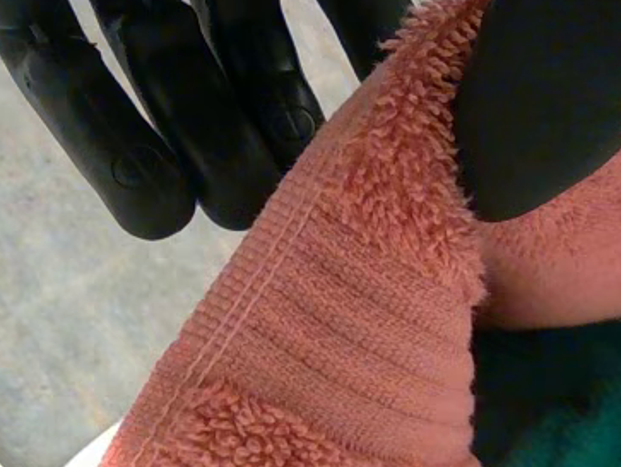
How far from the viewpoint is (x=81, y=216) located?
0.575 m

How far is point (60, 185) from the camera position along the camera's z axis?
567mm

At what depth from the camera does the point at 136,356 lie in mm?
608

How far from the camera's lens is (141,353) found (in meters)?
0.609

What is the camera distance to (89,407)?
0.606 m

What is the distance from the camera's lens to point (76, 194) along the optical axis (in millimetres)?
571

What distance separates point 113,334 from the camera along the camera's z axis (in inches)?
23.62

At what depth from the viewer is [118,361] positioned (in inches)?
23.82

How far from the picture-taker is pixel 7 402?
0.589 meters
